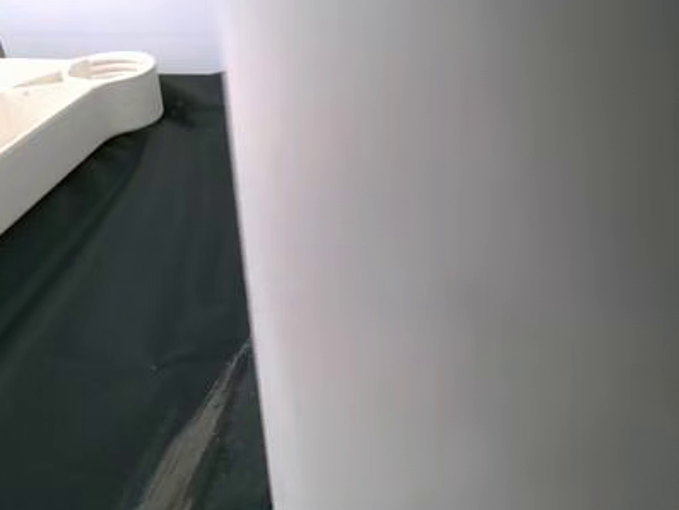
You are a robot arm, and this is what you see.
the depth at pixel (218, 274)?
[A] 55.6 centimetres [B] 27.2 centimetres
[B] 27.2 centimetres

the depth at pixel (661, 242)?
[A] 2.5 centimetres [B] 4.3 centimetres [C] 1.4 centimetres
[B] 4.3 centimetres

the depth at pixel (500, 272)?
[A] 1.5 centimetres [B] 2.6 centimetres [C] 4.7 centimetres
[C] 4.7 centimetres

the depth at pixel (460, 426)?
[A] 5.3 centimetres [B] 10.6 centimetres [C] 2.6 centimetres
[A] 5.3 centimetres

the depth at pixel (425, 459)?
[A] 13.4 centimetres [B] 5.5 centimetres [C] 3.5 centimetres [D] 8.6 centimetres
[B] 5.5 centimetres

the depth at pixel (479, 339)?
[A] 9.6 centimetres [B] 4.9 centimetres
[B] 4.9 centimetres

